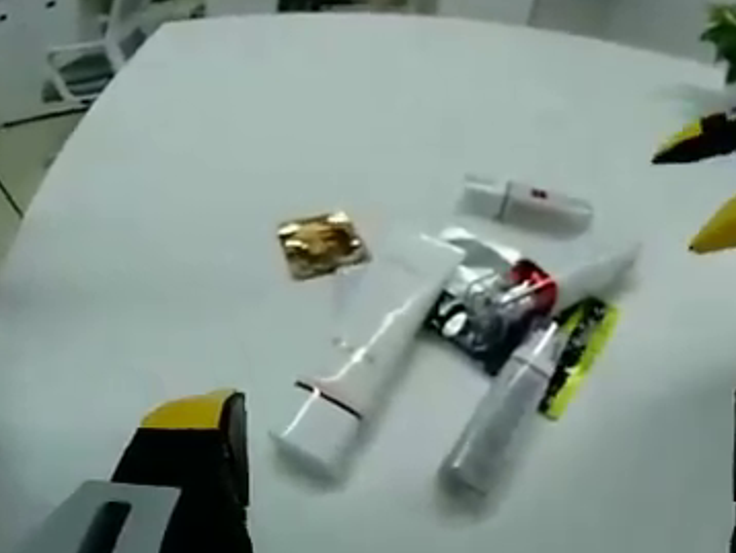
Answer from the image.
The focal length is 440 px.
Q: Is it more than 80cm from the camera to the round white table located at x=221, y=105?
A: no
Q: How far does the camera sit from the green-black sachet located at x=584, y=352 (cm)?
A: Depth: 27.7cm.
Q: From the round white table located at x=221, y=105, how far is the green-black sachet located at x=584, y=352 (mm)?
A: It's about 505mm.
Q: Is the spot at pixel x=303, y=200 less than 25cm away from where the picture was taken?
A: no
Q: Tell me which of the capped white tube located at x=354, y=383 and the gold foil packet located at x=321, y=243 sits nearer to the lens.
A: The capped white tube is closer.
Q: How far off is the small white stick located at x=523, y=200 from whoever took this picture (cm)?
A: It's roughly 36.1cm from the lens.
